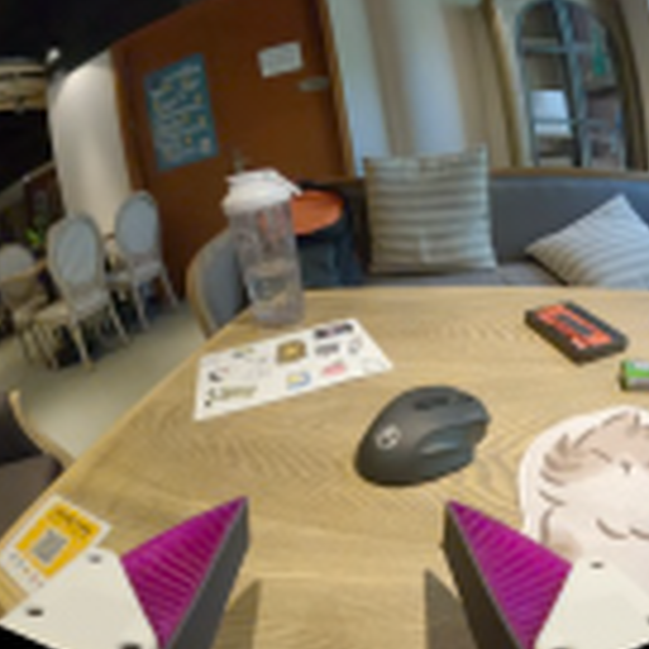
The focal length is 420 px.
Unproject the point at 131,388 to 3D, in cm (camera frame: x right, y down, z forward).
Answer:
(-115.6, 36.3, 228.3)

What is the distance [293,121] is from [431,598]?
305.2 cm

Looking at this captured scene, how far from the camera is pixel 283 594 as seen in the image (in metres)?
0.21

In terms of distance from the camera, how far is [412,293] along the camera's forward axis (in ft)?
2.08

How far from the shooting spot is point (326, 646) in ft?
0.58

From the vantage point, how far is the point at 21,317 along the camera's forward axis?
8.962 feet

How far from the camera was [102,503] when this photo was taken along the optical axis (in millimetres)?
312

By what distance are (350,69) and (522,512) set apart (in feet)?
9.44

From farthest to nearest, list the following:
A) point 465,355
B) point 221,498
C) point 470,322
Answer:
point 470,322
point 465,355
point 221,498

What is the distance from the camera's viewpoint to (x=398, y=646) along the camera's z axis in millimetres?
169

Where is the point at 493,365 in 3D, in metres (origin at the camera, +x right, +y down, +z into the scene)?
(0.177, 0.040, 0.410)

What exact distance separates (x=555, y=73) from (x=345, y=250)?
1.77m

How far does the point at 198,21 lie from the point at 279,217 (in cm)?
315.6

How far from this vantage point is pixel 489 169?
4.534ft

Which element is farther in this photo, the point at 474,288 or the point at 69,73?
the point at 69,73

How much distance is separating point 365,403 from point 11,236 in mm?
6682

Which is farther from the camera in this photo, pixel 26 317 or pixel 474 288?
pixel 26 317

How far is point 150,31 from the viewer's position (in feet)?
8.49

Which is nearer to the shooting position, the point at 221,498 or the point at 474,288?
the point at 221,498

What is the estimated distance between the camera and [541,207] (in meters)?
1.27

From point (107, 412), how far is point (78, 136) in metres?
2.57

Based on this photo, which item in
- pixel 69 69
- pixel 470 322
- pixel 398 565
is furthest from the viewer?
pixel 69 69

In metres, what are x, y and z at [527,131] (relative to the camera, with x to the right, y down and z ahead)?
(1.116, -1.114, 1.967)
